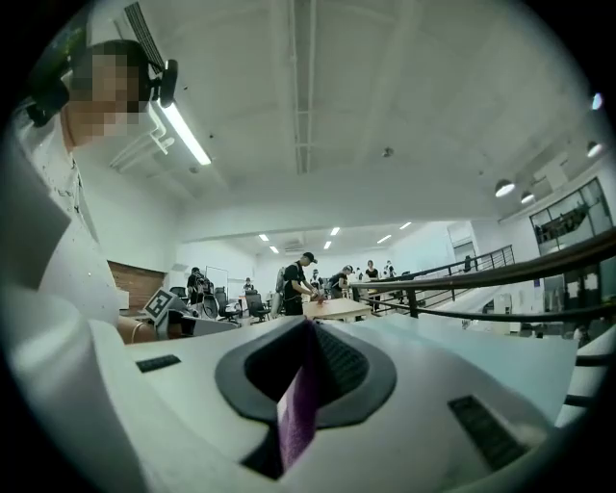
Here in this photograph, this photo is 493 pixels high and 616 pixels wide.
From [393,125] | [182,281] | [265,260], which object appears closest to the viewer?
[393,125]

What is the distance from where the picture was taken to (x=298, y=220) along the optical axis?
9.006 feet

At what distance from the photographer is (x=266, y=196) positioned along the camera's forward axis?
2856mm

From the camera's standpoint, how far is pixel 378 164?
2.905 metres

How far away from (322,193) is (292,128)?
1349 mm

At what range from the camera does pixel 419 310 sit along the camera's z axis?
3.021 ft

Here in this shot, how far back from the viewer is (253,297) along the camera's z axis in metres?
3.995

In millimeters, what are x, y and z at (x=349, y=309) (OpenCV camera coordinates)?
(490, 797, 1600)

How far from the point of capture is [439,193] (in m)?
2.908

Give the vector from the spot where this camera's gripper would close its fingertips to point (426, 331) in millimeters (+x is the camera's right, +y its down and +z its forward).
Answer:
(668, 445, 493)

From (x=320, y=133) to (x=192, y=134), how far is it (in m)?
1.974

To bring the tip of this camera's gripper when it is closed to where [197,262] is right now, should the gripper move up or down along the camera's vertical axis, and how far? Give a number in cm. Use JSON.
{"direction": "down", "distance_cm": 45.3}

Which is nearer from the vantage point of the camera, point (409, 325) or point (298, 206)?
point (409, 325)

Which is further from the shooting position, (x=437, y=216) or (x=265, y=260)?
(x=265, y=260)

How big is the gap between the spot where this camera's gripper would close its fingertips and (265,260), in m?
5.592

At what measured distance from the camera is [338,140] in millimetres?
2313

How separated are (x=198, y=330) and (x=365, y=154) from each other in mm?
3446

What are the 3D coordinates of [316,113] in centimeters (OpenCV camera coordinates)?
(11.5, -198.5, 177.8)

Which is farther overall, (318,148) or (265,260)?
(265,260)

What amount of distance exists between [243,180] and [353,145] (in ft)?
8.063

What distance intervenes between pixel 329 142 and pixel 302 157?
0.587 meters

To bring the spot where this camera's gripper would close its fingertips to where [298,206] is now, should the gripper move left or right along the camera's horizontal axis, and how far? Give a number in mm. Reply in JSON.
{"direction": "left", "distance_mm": 188}

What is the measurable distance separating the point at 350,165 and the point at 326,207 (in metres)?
1.201

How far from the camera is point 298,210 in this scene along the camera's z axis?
9.170ft

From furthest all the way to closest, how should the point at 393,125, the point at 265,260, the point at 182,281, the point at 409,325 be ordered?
the point at 265,260 → the point at 182,281 → the point at 393,125 → the point at 409,325

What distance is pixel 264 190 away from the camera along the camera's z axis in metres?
2.891

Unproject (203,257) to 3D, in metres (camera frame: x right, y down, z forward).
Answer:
(-2.842, 0.402, 3.407)
